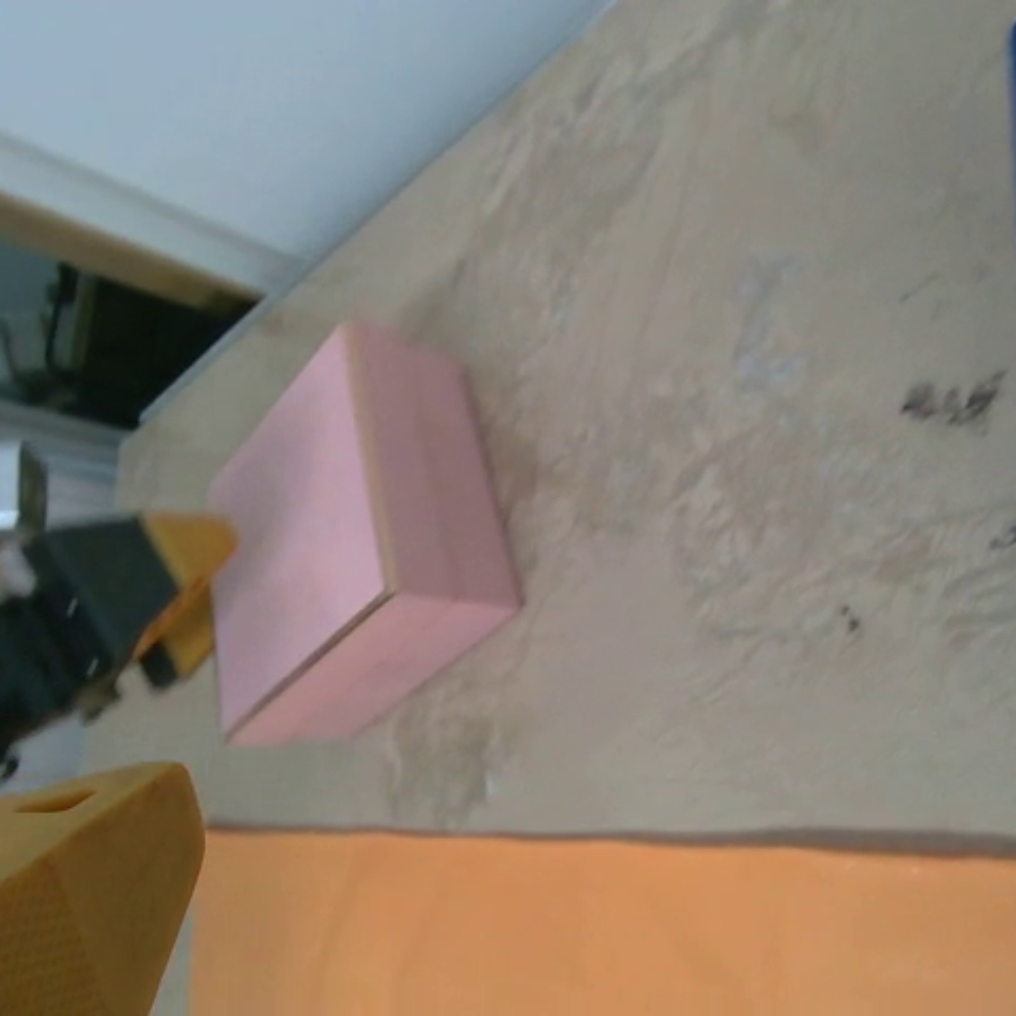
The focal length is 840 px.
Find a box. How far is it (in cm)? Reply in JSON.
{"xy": [369, 572], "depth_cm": 32.7}
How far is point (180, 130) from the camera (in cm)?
55.3
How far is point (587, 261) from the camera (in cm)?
38.8
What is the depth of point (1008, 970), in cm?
21.3
